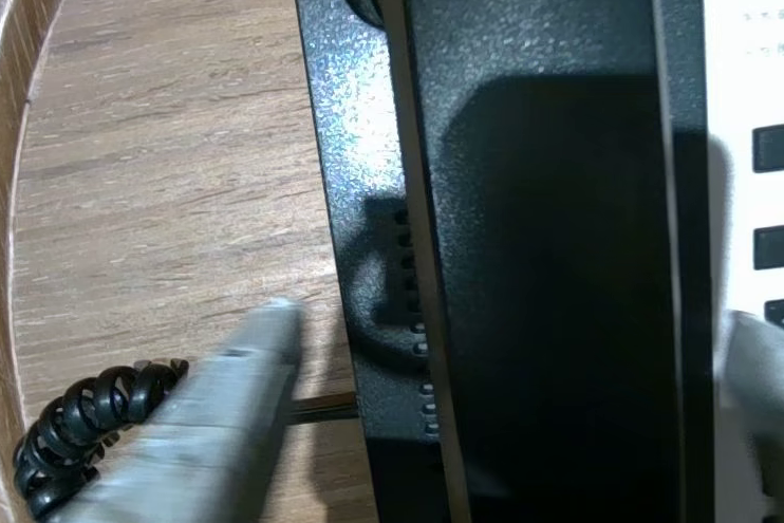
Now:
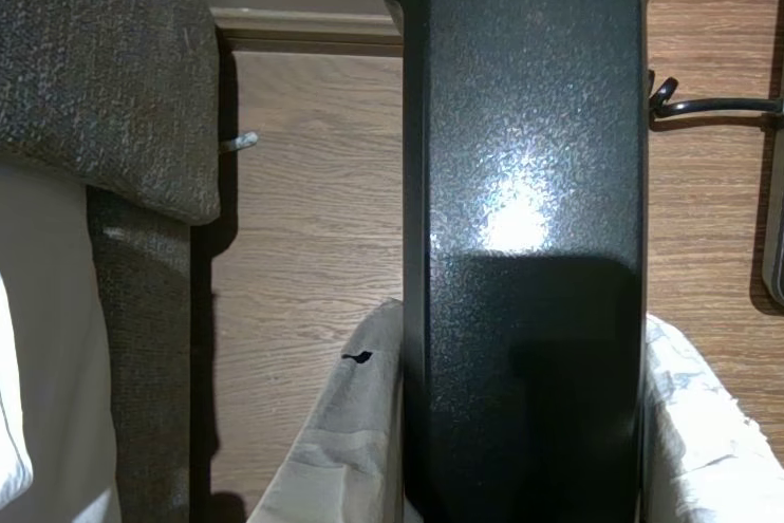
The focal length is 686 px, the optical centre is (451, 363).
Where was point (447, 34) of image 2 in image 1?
moved
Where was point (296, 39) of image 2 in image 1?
hidden
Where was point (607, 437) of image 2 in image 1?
moved
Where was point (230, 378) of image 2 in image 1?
hidden
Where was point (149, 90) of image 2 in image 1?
out of view
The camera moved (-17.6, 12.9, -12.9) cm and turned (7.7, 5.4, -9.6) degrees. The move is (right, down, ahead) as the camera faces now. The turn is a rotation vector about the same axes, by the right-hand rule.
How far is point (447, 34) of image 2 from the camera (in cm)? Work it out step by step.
Match in image 1: it moved, so can't triangulate
Depth ≈ 8.6 cm
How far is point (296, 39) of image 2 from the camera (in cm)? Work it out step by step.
Match in image 1: hidden, so can't triangulate
Depth ≈ 85.6 cm
